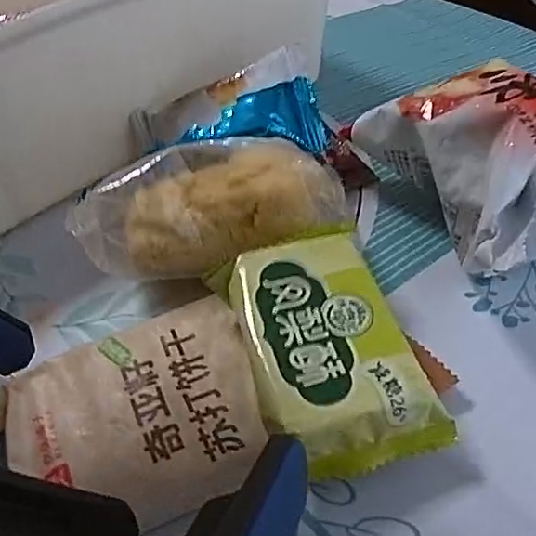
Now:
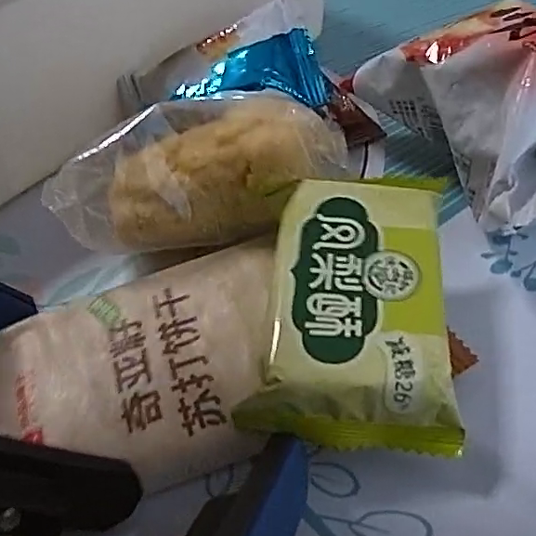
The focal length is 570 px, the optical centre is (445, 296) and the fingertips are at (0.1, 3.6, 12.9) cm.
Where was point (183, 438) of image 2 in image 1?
[206, 464]
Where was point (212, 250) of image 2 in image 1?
[218, 284]
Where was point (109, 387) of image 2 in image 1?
[128, 422]
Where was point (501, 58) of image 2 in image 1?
[488, 118]
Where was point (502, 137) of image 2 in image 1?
[486, 190]
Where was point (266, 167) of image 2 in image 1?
[272, 209]
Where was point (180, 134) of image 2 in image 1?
[194, 173]
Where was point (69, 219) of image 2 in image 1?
[89, 244]
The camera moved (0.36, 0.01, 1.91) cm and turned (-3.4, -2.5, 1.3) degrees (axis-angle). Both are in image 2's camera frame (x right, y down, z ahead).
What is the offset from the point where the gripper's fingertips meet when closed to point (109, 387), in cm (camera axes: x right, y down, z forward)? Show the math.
Same point in image 1: (128, 422)
Lens distortion: significant, but it mostly cancels in the depth
Corrected for the turn = (128, 422) rotated by (3.4, 2.5, -1.3) degrees = (166, 391)
Shift in x = 166 − 109 = 57 px
Pixels from centre = 166 − 445 = -279 px
Depth = (focal length × move right − pixels from centre × move ahead) / shift = (570 × 0.36 − (-279) × 1.91) / 57 = (205.2 − (-532.89)) / 57 = 738.09 / 57 = 12.9 cm
Right of the camera ≈ -8.8 cm
Down from the camera ≈ 2.4 cm
Offset = (right, down, depth) − fingertips = (-8.8, 2.4, 12.9) − (0.1, 3.6, 12.9) = (-8.9, -1.2, 0.0) cm
Between the fingers? no
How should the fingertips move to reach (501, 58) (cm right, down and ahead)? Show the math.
Same point in image 1: (488, 118)
Lens distortion: too large to triangulate
Estimated depth ≈ 14.7 cm
Right of the camera ≈ 1.5 cm
Down from the camera ≈ -6.6 cm
Offset = (right, down, depth) − fingertips = (1.5, -6.6, 14.7) − (0.1, 3.6, 12.9) = (1.4, -10.2, 1.8) cm
Between the fingers? no
